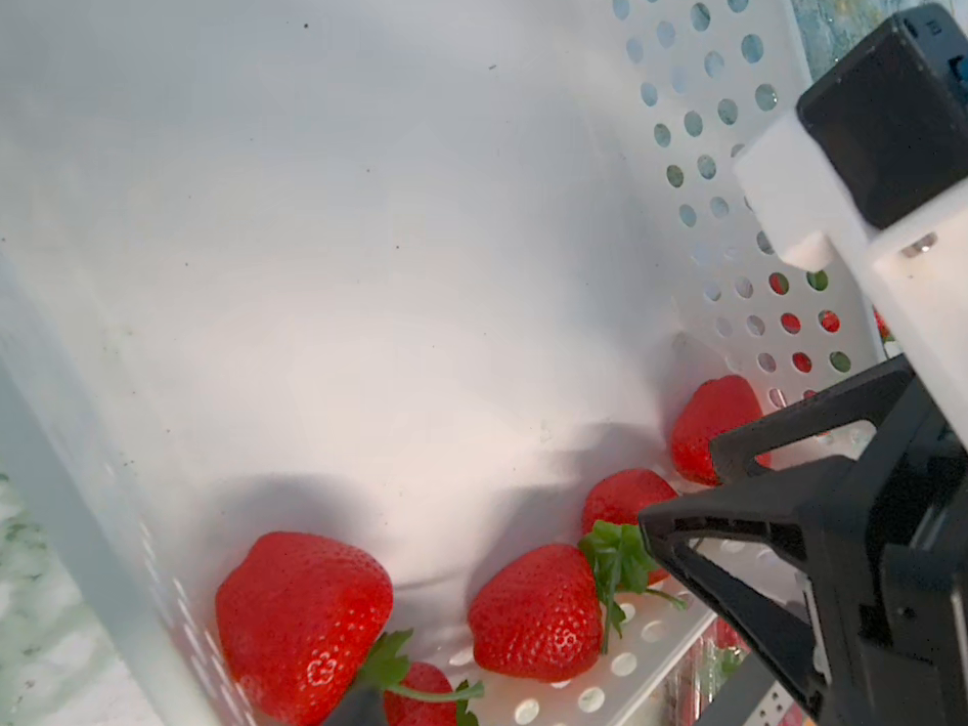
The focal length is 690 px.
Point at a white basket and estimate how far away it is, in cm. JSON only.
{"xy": [225, 85], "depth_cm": 19.0}
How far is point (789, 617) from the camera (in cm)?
18.7
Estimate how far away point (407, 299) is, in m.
0.221
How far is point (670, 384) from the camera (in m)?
0.292
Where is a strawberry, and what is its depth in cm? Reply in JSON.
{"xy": [307, 597], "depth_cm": 17.7}
